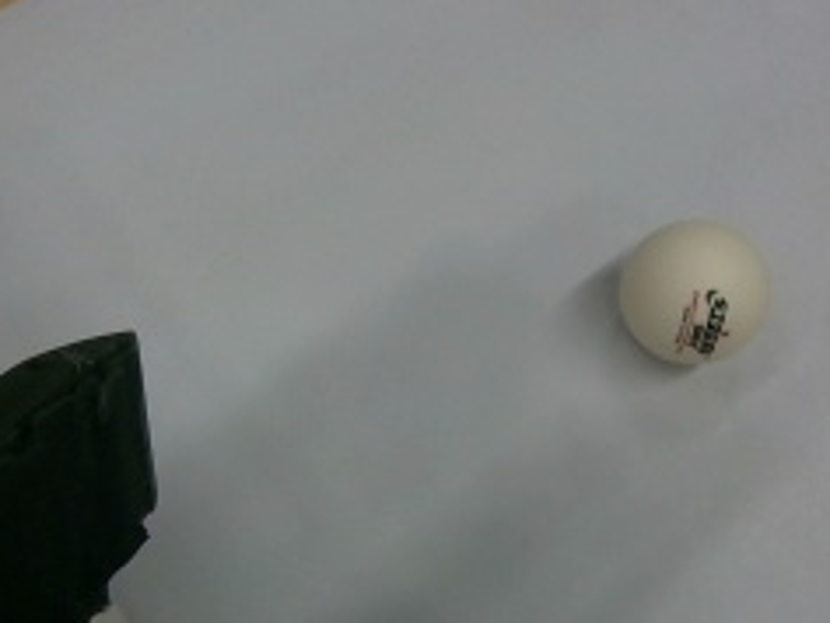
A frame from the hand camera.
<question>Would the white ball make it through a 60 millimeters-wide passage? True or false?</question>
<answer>true</answer>
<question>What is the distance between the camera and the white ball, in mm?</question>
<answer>193 millimeters</answer>
